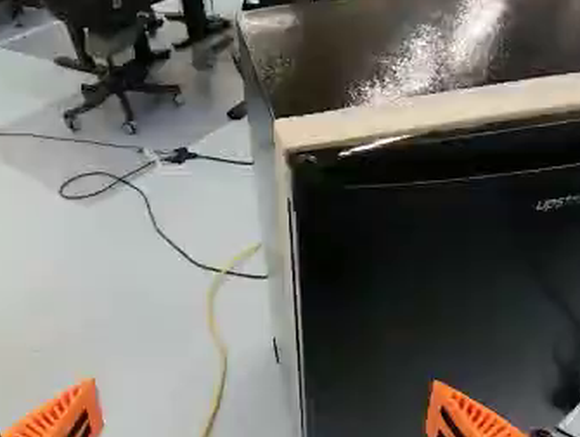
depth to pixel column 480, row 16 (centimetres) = 54
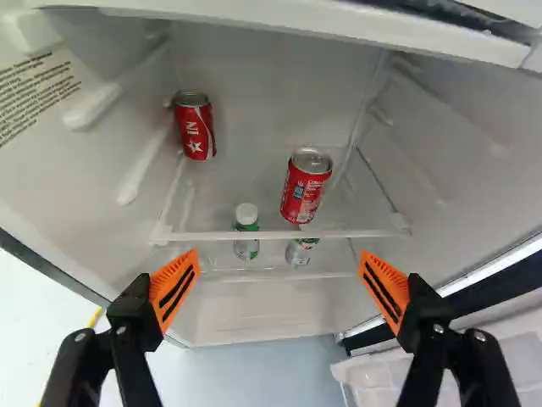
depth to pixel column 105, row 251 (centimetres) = 19
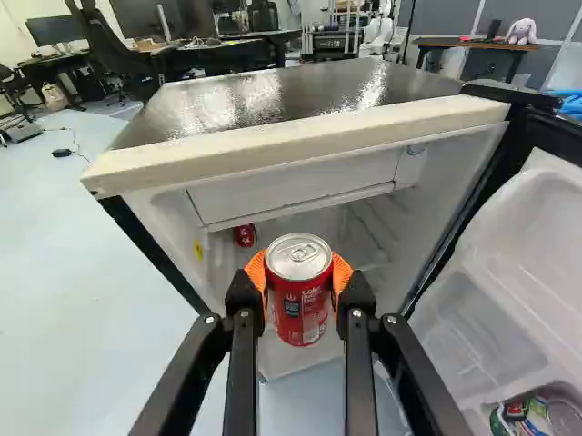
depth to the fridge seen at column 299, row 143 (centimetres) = 20
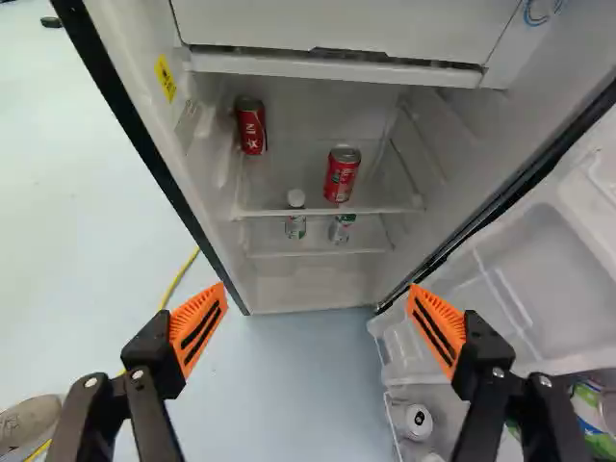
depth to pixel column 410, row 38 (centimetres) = 23
